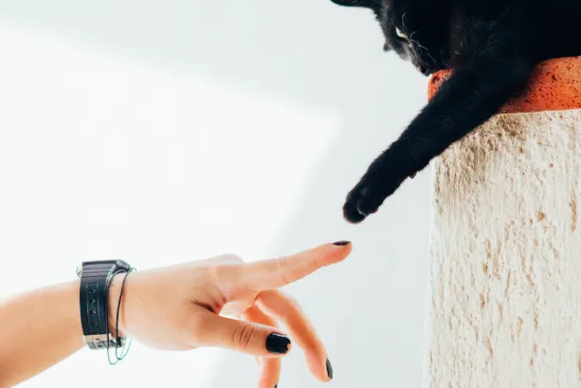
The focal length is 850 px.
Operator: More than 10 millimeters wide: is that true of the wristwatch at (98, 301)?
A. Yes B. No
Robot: A
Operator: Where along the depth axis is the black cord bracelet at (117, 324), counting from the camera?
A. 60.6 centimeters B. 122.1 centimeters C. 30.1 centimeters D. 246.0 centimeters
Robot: A
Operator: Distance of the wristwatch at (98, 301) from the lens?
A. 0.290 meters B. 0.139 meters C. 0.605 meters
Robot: C
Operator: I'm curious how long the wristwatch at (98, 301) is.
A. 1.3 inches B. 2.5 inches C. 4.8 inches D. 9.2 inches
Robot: B
